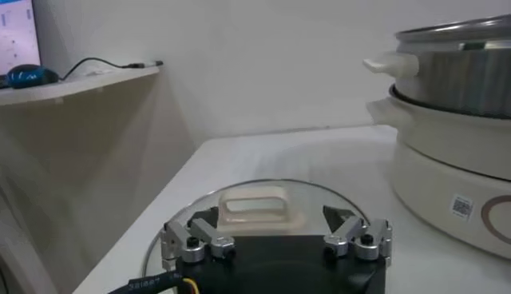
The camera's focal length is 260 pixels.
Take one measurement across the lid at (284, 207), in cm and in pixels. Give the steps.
Physical span ≈ 26.2 cm
Endpoints: (181, 210), (355, 205)
Span in the image = √((355 - 181)² + (210 - 205)²) = 174 px
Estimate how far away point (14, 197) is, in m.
0.883
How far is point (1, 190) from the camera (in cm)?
86.6
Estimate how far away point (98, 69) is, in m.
0.649
